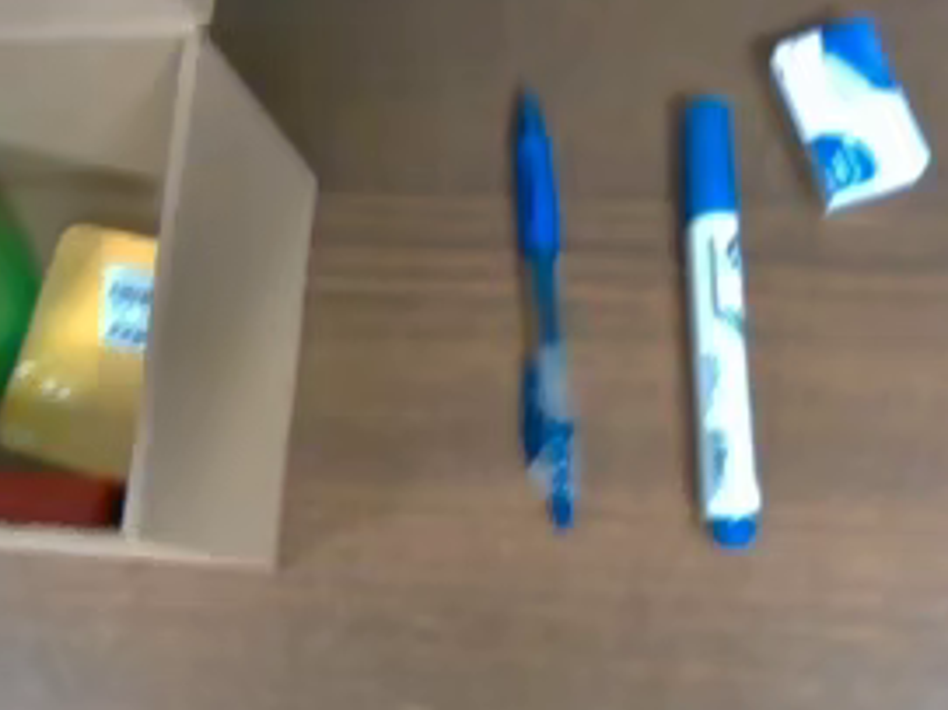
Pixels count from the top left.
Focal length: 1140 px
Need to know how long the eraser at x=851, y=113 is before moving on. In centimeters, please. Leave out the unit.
5.9
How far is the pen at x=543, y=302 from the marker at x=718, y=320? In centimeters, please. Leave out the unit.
5.6
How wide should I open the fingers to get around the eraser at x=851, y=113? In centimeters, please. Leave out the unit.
3.4
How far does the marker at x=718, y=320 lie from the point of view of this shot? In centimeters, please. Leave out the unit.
34.6
